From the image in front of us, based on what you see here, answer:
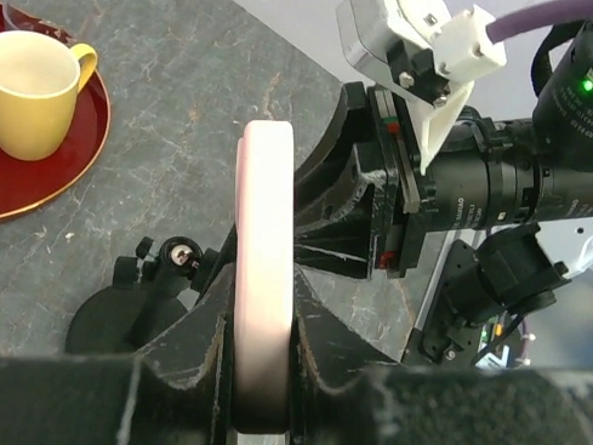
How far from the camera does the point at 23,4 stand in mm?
565

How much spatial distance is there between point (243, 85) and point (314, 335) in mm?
617

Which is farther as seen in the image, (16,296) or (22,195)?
(22,195)

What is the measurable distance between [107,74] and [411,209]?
1.578 ft

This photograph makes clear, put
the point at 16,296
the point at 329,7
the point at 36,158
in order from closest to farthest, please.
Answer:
the point at 16,296, the point at 36,158, the point at 329,7

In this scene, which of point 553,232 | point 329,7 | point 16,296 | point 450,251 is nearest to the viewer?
point 16,296

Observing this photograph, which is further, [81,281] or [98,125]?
[98,125]

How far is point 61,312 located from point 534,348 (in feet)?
1.87

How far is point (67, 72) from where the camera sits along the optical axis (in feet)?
1.36

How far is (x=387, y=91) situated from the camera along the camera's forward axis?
0.24 meters

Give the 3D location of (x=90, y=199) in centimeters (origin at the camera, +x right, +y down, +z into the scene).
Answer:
(-20.9, -2.3, 46.8)

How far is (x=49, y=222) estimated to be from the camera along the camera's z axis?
436 millimetres

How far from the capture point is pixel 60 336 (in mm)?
390

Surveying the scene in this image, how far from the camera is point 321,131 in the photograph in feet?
2.25

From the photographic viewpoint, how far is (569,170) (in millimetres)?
234

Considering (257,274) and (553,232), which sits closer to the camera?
(257,274)

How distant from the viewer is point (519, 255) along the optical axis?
503 mm

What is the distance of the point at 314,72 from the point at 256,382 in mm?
719

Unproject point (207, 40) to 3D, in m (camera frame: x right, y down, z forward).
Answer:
(-0.130, -0.266, 0.684)

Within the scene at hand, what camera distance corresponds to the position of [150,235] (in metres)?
0.48

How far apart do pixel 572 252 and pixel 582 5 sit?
387mm

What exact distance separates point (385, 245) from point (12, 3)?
57.5 cm

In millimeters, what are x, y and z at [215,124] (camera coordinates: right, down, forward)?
(-104, -125, 600)
